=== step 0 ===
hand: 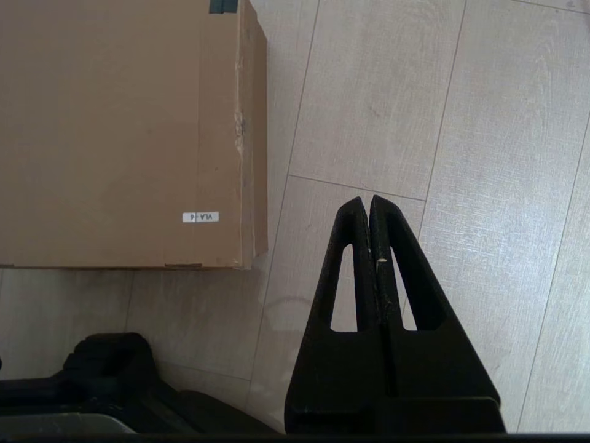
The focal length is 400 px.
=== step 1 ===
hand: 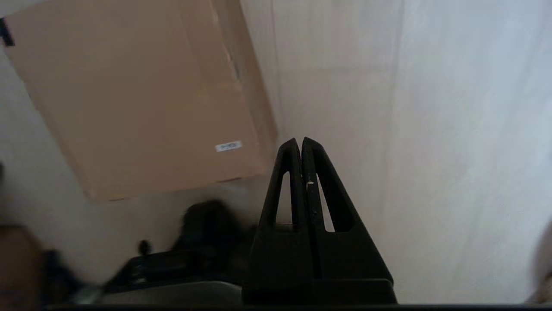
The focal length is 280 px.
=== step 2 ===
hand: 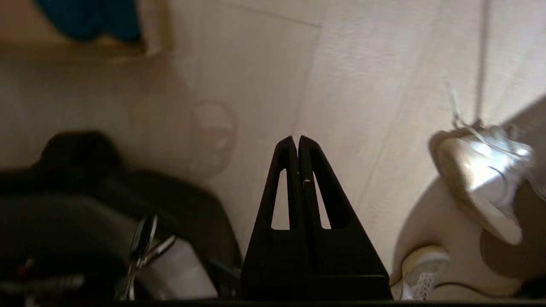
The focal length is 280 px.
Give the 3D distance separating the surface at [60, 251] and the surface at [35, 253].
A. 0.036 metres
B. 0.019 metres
A
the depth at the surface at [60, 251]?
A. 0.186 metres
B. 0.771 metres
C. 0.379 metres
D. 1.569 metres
C
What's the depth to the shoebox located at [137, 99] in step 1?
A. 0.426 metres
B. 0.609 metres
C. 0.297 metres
A
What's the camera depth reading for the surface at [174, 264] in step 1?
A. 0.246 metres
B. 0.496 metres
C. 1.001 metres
B
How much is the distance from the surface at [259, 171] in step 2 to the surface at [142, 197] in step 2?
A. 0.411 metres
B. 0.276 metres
B
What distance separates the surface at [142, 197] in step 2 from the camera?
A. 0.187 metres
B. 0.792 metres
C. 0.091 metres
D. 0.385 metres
D
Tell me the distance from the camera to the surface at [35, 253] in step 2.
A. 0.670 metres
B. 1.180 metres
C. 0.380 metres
C
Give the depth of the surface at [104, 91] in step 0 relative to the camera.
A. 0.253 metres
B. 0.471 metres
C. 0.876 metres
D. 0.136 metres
B
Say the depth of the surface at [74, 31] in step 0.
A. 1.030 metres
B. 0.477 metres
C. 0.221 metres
B
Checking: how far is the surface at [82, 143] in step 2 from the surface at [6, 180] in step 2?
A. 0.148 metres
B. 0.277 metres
A
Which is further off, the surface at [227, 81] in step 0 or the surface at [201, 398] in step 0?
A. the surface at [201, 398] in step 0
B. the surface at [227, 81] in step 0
A
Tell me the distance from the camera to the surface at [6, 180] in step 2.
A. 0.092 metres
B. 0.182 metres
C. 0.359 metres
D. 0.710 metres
C
